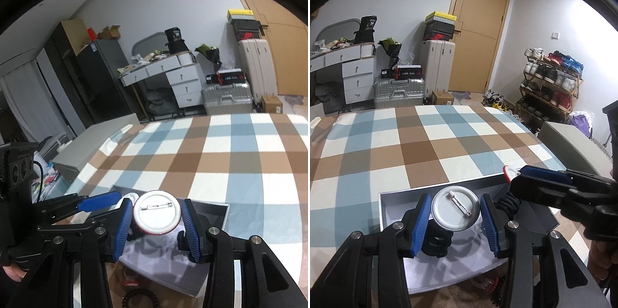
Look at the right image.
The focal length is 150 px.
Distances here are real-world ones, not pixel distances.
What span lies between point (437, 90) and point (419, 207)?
1.604 meters

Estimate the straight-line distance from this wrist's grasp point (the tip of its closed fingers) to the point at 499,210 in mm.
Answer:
47

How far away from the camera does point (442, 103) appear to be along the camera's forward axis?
134.9 centimetres

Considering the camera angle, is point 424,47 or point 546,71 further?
point 424,47

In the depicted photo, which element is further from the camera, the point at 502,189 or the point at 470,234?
the point at 502,189

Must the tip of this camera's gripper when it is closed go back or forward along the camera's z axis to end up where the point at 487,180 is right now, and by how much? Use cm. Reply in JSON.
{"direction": "forward", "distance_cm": 4.8}

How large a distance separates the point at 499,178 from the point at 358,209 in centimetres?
20.1

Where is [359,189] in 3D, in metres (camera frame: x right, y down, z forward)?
(-0.160, 0.054, 0.177)

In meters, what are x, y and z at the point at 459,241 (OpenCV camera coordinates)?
(-0.005, 0.109, 0.159)

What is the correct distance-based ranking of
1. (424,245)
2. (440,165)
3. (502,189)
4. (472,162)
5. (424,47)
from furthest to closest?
(424,47) → (472,162) → (440,165) → (502,189) → (424,245)

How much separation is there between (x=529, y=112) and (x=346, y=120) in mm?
1619

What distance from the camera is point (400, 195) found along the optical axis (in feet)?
0.432

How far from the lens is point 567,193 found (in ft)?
0.255

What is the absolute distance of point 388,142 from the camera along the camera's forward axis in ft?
0.907

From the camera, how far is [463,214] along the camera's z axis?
0.115m

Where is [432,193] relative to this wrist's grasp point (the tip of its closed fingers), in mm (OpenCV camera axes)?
(-25, 0, 21)

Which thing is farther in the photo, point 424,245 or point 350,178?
point 350,178

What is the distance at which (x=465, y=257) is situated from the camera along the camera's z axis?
14.3cm

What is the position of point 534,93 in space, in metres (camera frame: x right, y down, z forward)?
(0.780, -0.666, 1.371)

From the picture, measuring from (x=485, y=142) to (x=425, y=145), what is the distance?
145 millimetres

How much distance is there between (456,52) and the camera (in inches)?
67.39

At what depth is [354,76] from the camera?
38.65 inches

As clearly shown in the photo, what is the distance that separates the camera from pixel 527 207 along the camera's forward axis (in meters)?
0.180

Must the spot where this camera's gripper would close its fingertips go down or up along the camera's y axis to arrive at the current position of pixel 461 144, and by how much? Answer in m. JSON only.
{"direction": "up", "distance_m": 0.063}

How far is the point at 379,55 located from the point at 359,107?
2.264 feet

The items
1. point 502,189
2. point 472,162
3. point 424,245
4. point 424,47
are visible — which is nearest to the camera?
point 424,245

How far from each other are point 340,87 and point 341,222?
5.577 ft
